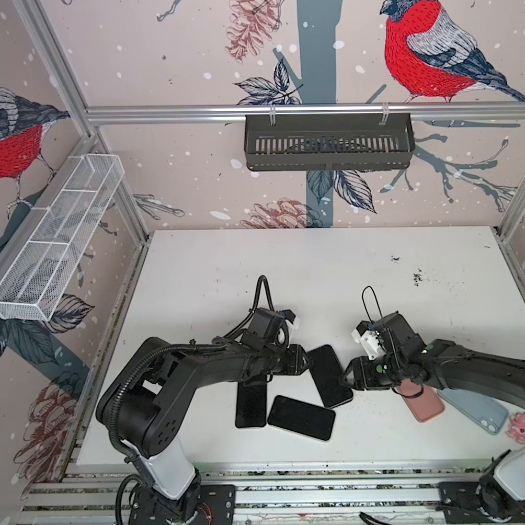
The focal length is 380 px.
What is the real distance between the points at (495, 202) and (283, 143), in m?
0.705
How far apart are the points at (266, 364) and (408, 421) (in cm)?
35.1
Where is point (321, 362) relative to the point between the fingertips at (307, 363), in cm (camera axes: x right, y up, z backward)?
3.6, 0.2, -0.4
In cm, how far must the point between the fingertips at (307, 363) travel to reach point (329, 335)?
9.8
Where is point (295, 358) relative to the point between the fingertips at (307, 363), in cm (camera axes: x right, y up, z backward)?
-2.7, 3.7, 10.0
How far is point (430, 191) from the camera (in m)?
1.166
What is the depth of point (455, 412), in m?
0.867
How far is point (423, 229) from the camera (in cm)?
124.2
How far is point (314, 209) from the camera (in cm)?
122.0
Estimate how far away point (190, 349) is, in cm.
56.2
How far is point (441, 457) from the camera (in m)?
0.814
